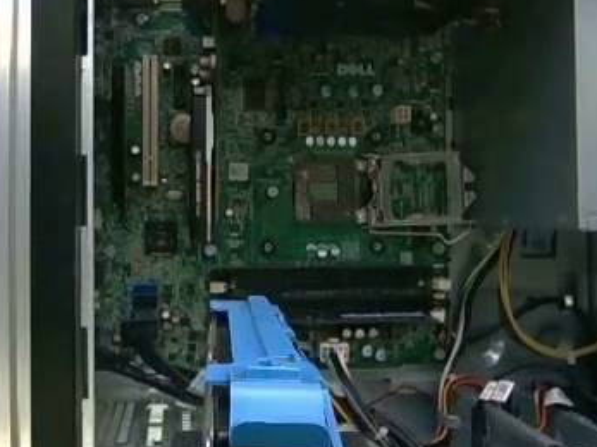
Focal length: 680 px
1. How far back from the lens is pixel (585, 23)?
About 34.6 cm.
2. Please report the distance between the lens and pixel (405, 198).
About 47.7 cm.
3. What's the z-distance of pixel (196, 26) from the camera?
About 45.1 cm.
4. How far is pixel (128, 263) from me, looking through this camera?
About 44.3 cm.
